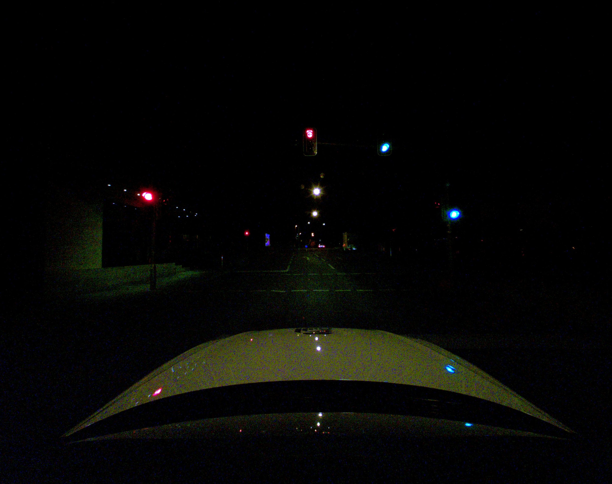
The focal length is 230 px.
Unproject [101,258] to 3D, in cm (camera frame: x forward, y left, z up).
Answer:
(730, 666, -57)

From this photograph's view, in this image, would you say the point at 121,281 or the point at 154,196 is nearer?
the point at 154,196

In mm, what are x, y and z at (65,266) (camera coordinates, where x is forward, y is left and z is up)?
(6250, 6676, -705)

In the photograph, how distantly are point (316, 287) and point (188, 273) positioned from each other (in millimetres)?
7150

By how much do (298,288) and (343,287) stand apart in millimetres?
1543

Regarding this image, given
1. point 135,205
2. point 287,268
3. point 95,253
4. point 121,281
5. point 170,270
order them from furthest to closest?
1. point 287,268
2. point 170,270
3. point 135,205
4. point 121,281
5. point 95,253

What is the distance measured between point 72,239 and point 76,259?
0.54 metres

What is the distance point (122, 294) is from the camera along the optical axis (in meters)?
6.77

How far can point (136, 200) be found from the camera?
28.5ft

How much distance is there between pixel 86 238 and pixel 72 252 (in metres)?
0.56

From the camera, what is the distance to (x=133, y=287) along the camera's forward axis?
300 inches

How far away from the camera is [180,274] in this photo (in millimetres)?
10946

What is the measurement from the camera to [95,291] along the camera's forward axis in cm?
702

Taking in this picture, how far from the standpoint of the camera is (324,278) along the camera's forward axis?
33.1 feet

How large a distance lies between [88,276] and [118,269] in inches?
42.0

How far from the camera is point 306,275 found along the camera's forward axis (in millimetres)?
10805

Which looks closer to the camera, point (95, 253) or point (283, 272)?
point (95, 253)

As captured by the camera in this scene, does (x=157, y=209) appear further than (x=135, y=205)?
No

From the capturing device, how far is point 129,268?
845 centimetres

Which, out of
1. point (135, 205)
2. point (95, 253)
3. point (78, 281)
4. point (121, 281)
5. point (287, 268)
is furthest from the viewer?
point (287, 268)

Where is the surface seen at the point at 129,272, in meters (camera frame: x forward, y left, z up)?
(8.39, 6.63, -1.15)

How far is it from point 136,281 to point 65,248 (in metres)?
2.75

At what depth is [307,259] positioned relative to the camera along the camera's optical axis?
69.1ft
